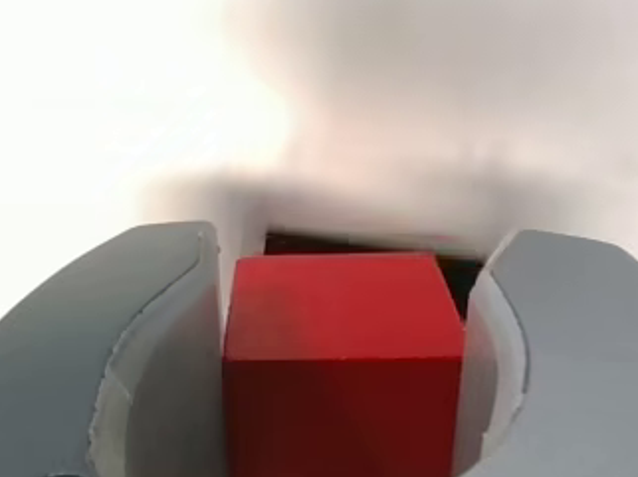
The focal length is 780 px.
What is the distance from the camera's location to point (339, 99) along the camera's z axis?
0.558ft

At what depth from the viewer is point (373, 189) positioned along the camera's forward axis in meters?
0.179

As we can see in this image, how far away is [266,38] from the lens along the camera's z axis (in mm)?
165

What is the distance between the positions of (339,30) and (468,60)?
0.027 m

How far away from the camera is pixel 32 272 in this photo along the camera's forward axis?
19.2 cm

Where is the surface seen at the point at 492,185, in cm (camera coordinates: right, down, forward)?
(3.7, -1.1, 17.8)

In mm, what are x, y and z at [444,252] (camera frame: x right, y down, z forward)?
(29, 4, 186)

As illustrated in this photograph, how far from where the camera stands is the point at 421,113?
17.1cm

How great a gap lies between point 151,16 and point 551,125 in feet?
0.285

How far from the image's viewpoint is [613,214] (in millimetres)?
181

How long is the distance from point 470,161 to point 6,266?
0.381 feet

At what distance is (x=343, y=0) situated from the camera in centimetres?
16.1

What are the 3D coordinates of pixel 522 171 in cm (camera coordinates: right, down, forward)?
(4.3, -1.4, 17.6)

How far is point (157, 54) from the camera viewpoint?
16.6 cm

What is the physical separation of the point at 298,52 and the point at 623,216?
8.0cm

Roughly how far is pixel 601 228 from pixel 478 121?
1.51 inches

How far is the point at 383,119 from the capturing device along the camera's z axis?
17.2cm
